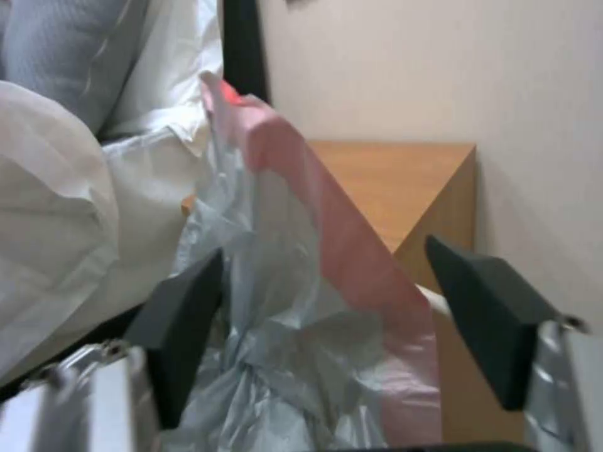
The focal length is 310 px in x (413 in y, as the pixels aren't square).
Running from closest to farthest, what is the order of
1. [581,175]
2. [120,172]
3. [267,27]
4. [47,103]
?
[47,103] → [581,175] → [120,172] → [267,27]

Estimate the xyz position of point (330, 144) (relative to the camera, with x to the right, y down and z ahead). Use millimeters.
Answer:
(59, -133, 667)

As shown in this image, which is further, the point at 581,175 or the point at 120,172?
the point at 120,172

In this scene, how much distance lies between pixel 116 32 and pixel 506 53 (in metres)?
0.67

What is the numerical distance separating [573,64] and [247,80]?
0.61 metres

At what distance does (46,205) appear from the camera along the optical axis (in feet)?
1.21

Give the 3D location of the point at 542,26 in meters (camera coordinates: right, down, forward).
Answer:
(0.329, -0.206, 0.418)

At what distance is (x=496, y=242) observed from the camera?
53.9 cm

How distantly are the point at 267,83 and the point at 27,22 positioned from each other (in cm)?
46.3

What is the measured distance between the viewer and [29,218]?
1.179 ft

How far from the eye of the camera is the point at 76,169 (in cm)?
39.1

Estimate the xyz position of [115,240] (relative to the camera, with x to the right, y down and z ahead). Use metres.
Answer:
(-0.274, 0.016, 0.445)

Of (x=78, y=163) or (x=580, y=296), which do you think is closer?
(x=78, y=163)

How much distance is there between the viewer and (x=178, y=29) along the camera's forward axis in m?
0.64

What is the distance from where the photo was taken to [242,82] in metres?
0.75

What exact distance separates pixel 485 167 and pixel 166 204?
1.879 ft

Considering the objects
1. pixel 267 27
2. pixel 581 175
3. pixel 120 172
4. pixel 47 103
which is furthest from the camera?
pixel 267 27

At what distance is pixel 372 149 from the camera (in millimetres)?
582

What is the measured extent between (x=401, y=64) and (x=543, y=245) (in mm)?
329

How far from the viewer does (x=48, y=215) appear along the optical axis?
378 mm

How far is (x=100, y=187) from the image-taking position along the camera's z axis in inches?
16.38

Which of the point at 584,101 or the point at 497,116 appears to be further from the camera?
the point at 497,116

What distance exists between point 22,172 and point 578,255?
2.468 ft
